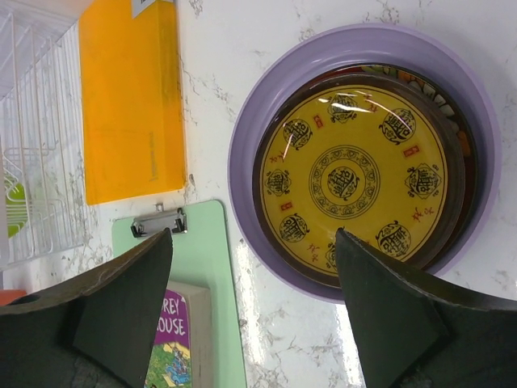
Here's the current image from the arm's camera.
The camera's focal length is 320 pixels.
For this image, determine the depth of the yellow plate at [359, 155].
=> 226mm.
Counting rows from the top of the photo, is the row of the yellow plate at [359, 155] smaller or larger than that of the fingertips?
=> Smaller.
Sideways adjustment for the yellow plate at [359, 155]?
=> Right: 76mm.
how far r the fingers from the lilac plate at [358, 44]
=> 167mm.
